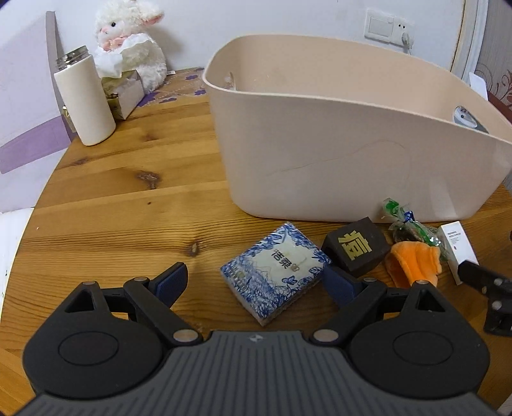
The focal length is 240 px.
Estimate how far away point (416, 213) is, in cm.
17.2
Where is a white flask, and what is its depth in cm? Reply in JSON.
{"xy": [84, 102], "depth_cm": 24.9}
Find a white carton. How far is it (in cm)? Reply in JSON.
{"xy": [457, 246], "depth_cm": 16.1}
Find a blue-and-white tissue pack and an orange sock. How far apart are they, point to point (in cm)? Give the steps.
Blue-and-white tissue pack: at (275, 272), depth ≈ 15.1 cm
Orange sock: at (412, 262), depth ≈ 12.6 cm
Offset across the image ≈ 8.8 cm
Depth offset = 15.1 − 12.6 = 2.5 cm
Total distance = √(offset across the image² + depth offset²) = √(8.8² + 2.5²) = 9.1 cm
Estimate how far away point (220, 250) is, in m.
0.188
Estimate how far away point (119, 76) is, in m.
0.318
